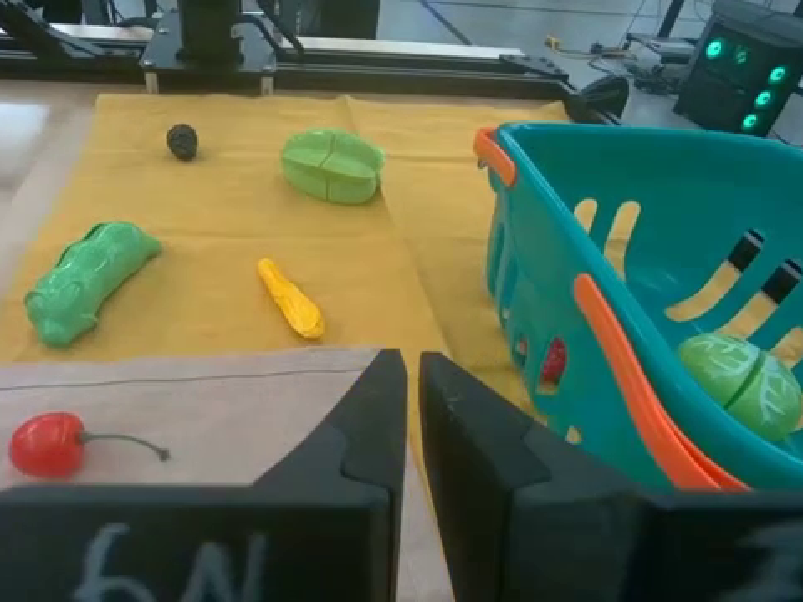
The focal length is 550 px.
If crop_x is updated from the cherry @ (49,440)'s center x to the green fruit @ (736,370)'s center x, does the crop move toward the left or right?
=> right
If x were measured leftward from the right edge, which of the cherry @ (49,440) and the image centre would have the higher x, the centre or the object?
=> the object
Which way should the camera turn, left or right, for the basket @ (718,184) to leave the frame before whatever is at the centre of the current view does?
=> left
